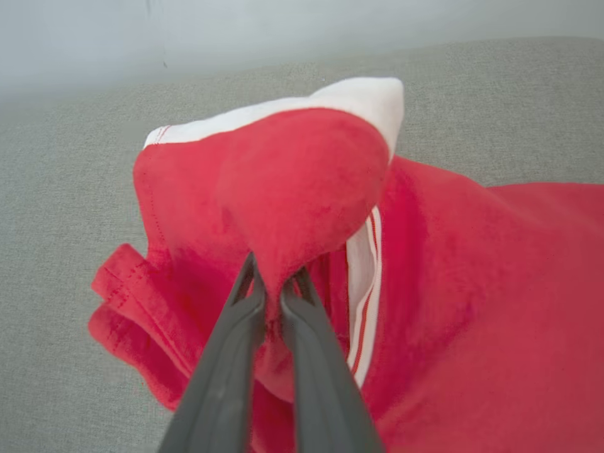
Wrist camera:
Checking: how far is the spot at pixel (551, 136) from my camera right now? The depth is 0.235 meters.
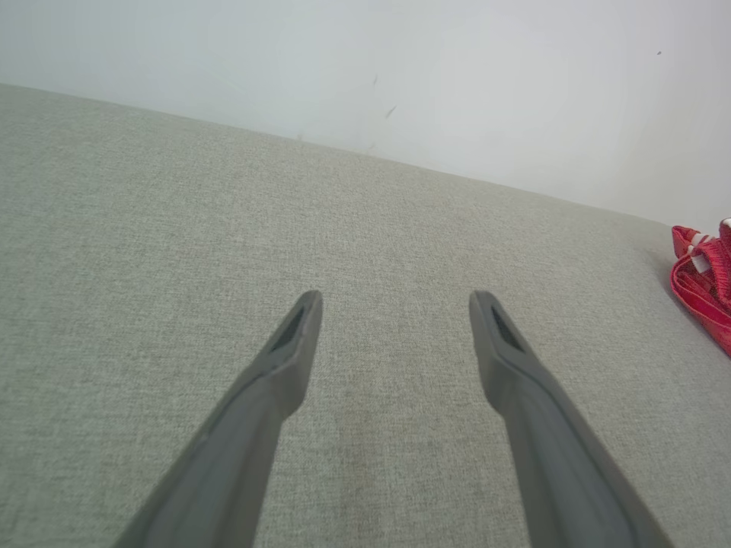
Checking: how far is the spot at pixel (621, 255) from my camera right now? The depth is 0.362 meters.
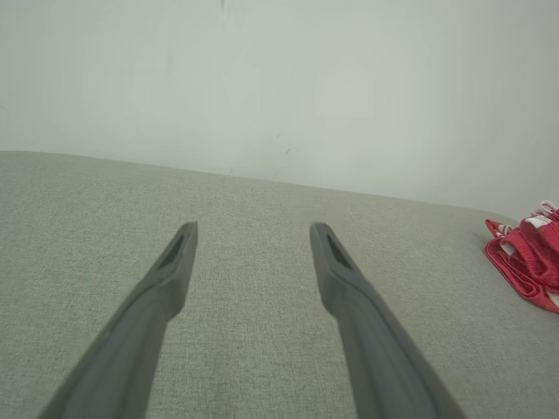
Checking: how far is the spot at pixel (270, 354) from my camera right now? The depth is 0.211 meters.
